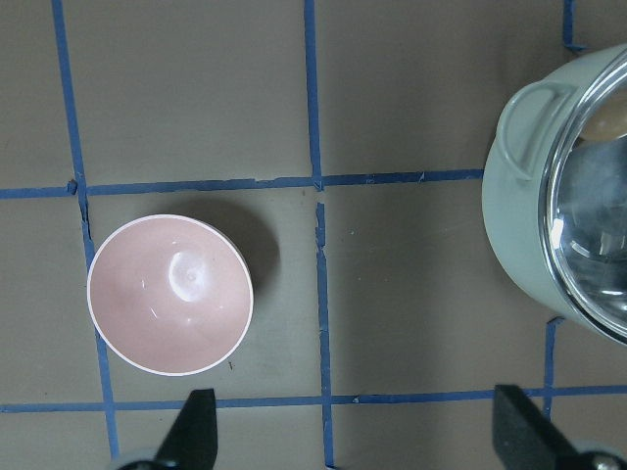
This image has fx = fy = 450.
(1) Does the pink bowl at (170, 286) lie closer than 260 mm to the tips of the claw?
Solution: Nope
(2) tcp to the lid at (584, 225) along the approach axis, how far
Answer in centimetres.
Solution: 25.9 cm
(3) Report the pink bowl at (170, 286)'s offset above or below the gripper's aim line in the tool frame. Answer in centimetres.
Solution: 2.7 cm down
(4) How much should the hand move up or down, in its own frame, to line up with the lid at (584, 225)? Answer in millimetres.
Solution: 39 mm up
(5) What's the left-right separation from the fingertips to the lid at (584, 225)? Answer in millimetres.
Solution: 229 mm right
